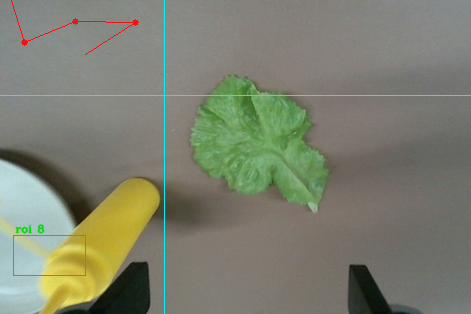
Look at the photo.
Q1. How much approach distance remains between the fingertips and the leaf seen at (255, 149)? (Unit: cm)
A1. 19.5 centimeters

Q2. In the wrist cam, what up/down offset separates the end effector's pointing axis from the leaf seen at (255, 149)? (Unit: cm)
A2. Up by 3.6 centimeters

